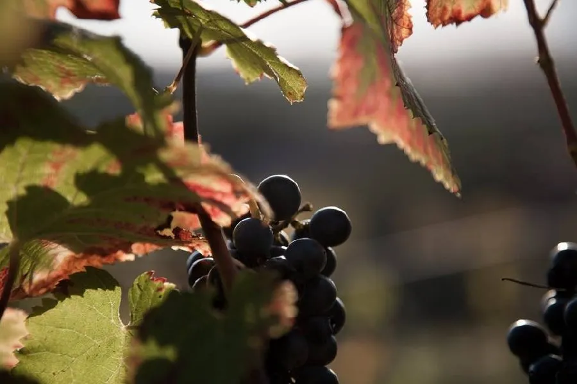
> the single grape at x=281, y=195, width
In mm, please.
~12 mm
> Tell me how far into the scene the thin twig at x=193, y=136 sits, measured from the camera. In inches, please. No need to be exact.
~14 in
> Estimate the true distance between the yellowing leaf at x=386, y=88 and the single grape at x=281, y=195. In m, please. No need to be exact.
~0.09 m
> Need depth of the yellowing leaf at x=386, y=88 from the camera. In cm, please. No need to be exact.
~36 cm
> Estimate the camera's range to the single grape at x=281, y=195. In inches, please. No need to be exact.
~17 in
